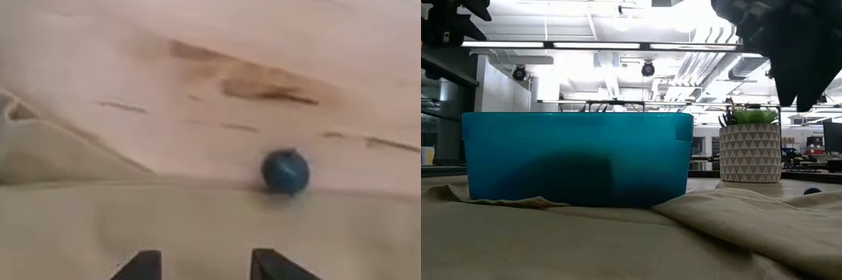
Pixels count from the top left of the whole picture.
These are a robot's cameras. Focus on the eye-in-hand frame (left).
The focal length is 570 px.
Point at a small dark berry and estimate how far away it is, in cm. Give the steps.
Position in the image: (286, 172)
Opposite edges: (260, 173), (309, 173)
Span in pixels = 309 - 260 = 49 px
Actual span ≈ 1.6 cm
Depth = focal length · actual span / span in pixels = 570 · 1.6 / 49 = 18.6 cm
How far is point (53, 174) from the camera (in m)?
0.203
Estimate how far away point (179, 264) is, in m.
0.202
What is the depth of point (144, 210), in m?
0.202
